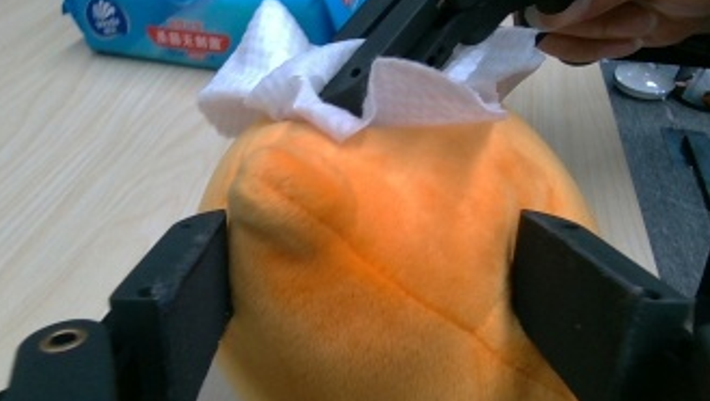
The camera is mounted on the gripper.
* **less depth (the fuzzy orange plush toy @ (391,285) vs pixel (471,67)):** the fuzzy orange plush toy @ (391,285)
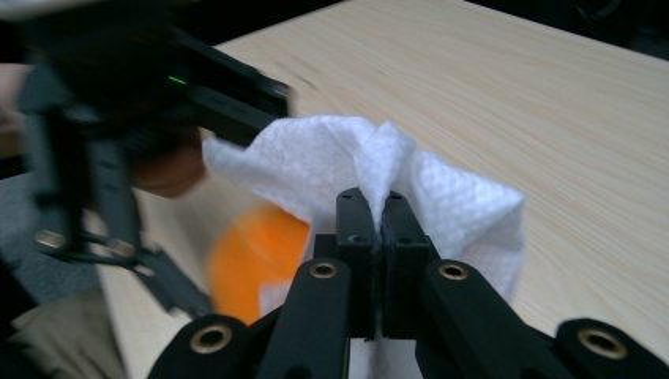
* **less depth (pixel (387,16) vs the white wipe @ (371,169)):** the white wipe @ (371,169)
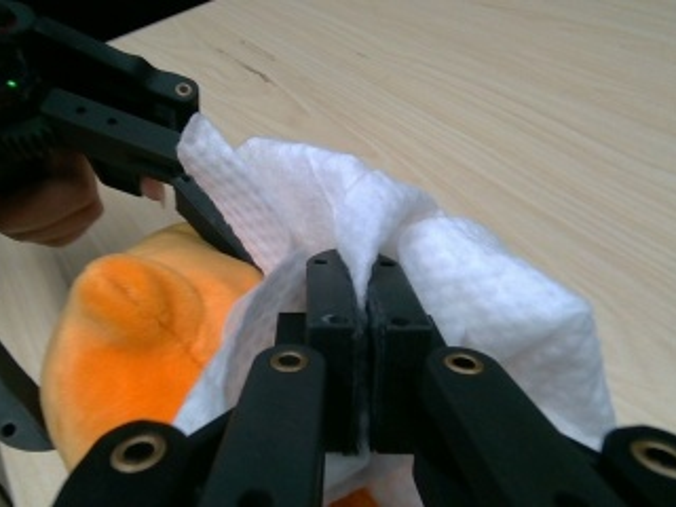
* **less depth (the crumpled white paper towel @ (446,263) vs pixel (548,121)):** the crumpled white paper towel @ (446,263)
